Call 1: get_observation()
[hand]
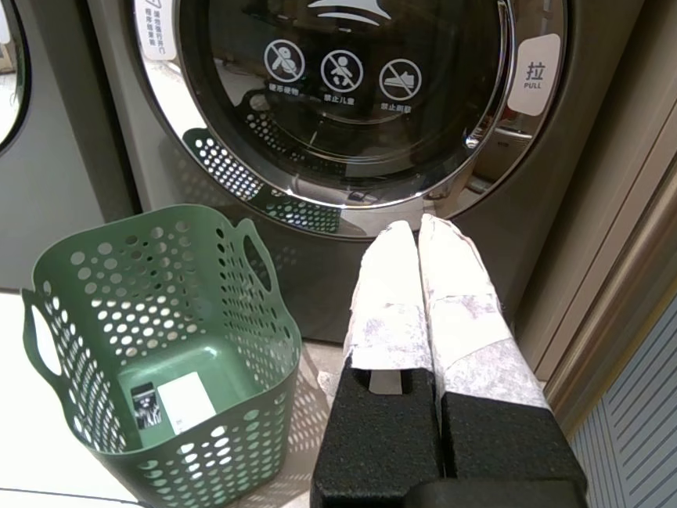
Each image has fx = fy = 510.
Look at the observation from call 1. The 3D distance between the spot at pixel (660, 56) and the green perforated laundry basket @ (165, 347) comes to 91 cm.
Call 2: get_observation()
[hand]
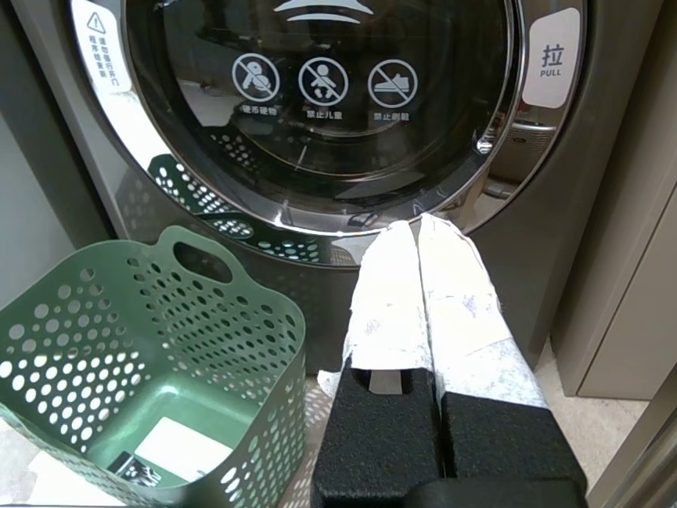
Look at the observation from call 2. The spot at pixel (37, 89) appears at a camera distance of 66 cm.
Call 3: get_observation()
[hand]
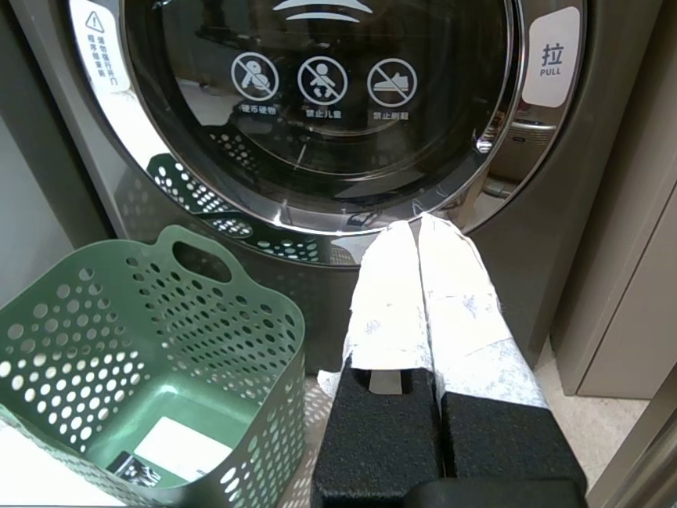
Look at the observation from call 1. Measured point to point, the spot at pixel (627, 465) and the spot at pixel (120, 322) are 78 cm apart.
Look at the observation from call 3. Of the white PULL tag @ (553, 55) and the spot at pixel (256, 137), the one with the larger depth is the spot at pixel (256, 137).
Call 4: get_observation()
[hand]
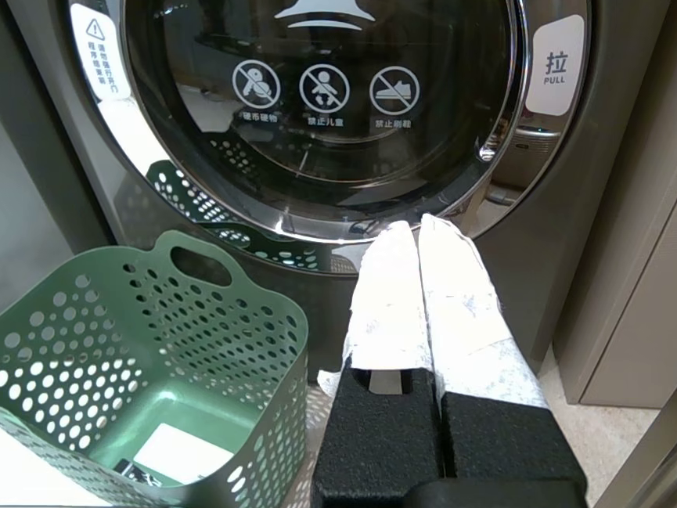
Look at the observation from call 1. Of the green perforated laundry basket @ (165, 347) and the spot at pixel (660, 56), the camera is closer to the spot at pixel (660, 56).
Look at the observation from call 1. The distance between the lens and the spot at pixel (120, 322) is 89 cm.
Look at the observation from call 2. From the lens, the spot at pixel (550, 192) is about 61 cm away.
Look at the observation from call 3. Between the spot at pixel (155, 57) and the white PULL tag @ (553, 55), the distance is 41 cm.
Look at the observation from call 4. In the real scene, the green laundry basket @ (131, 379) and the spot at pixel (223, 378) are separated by 16 cm, point to point.
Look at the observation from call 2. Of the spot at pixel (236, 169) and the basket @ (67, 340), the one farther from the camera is the basket @ (67, 340).
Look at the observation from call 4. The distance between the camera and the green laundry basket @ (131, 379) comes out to 88 cm.
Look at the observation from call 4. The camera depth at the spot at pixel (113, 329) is 82 cm.
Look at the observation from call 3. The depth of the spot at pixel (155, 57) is 56 cm.
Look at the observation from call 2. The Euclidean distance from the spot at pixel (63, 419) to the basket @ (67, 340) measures 12 cm.
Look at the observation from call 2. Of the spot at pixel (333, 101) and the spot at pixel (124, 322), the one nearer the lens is the spot at pixel (333, 101).
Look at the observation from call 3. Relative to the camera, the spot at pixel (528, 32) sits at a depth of 48 cm.
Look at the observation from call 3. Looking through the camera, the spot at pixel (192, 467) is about 82 cm away.
